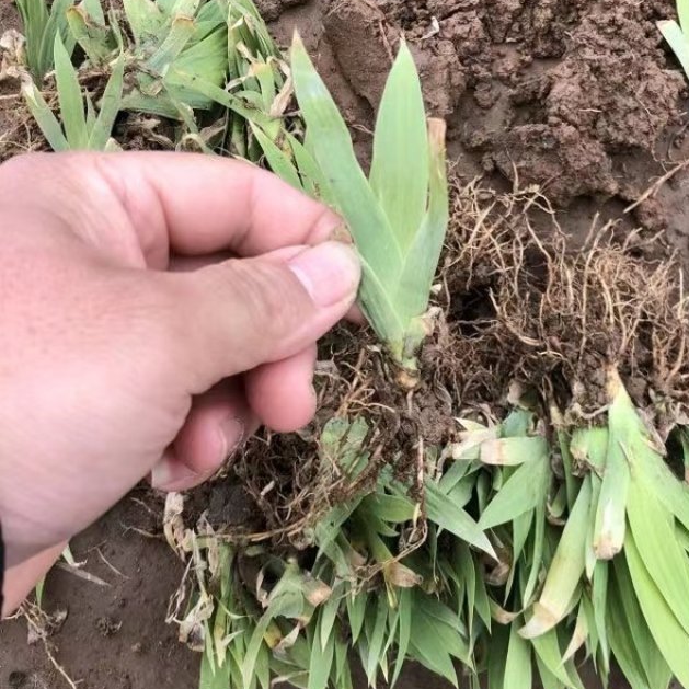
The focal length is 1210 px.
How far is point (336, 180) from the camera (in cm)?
34.8
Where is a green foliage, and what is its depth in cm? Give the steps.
Position in the image: (380, 196)
Edge pixels: (298, 38), (413, 374)
Apparent size = √((413 − 298)² + (374 − 38)²) = 355 px
True size ≈ 10.3 cm
Distance from the camera = focal length × true size / apparent size = 1210 × 10.3 / 355 = 35.1 cm
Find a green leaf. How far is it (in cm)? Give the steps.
Position in the image: (344, 168)
Edge pixels: (294, 38), (390, 277)
Apparent size = √((390 − 294)² + (277 − 38)²) = 258 px
True size ≈ 7.4 cm
Distance from the camera = focal length × true size / apparent size = 1210 × 7.4 / 258 = 34.7 cm
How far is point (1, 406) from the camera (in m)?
0.303
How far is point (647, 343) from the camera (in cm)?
43.1
